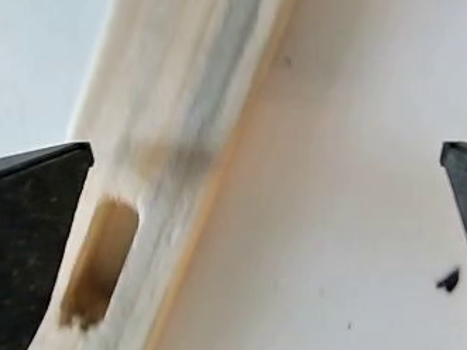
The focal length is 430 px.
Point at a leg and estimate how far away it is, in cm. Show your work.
Location: (206, 76)
Edge pixels: (87, 86), (233, 135)
Apparent size = √((233 - 87)² + (135 - 86)²) = 154 px
Actual size ≈ 3.7 cm
Depth = focal length × actual size / apparent size = 430 × 3.7 / 154 = 10.3 cm
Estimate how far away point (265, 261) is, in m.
0.12
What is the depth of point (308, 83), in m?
0.11
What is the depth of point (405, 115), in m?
0.11
